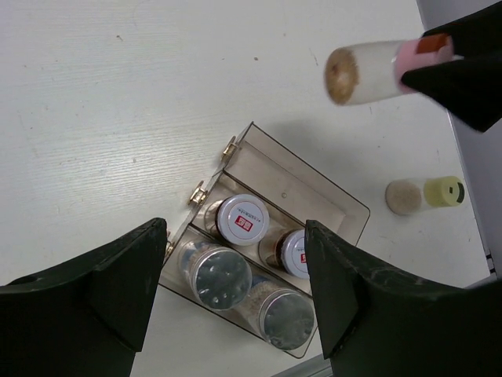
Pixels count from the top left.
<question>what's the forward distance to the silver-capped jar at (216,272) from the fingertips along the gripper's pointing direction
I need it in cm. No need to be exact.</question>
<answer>The silver-capped jar at (216,272): 4 cm.</answer>
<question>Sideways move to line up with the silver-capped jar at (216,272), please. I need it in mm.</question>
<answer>About 22 mm left.</answer>
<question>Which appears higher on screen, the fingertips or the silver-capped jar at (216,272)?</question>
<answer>The fingertips are higher in the shot.</answer>
